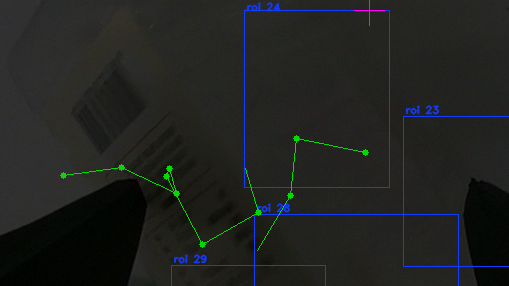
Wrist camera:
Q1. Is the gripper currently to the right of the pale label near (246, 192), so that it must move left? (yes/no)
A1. yes

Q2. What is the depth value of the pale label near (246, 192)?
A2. ~13.9 cm

